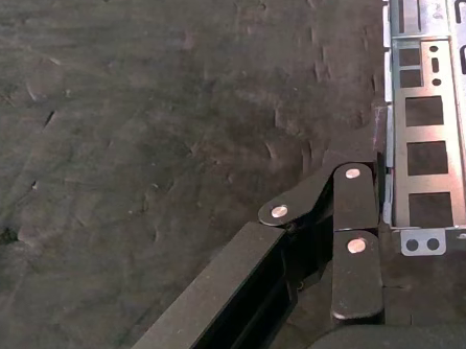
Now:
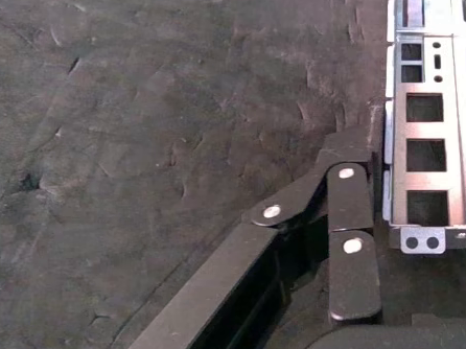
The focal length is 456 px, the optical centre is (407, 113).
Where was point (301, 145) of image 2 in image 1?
[268, 184]
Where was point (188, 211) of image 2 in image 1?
[161, 254]
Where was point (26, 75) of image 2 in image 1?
[3, 131]
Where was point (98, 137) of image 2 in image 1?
[74, 187]
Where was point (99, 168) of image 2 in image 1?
[75, 218]
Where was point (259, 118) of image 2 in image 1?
[228, 161]
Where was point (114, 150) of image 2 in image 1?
[89, 200]
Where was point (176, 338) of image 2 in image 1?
on the gripper
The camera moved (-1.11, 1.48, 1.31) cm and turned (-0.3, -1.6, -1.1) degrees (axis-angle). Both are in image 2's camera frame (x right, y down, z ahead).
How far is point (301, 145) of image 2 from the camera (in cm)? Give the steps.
Same point in image 1: (268, 184)
Lens distortion: small
With the camera's turn undone = (268, 184) rotated by (0.3, 1.6, 1.1) degrees = (281, 178)
Disparity in y = 178 - 145 = 33 px
Pixels from centre = 178 - 113 = 65 px
Depth = (focal length * move down - pixels from centre * move ahead) / disparity = (456 * 1.48 - 65 * 1.31) / 33 = (674.88 - 85.15) / 33 = 589.73 / 33 = 17.9 cm
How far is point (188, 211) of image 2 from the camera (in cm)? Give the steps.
Same point in image 1: (161, 254)
Lens distortion: small
With the camera's turn undone = (161, 254) rotated by (0.3, 1.6, 1.1) degrees = (175, 245)
Disparity in y = 245 - 211 = 34 px
Pixels from centre = 245 - 113 = 132 px
Depth = (focal length * move down - pixels from centre * move ahead) / disparity = (456 * 1.48 - 132 * 1.31) / 34 = (674.88 - 172.92) / 34 = 501.96 / 34 = 14.8 cm
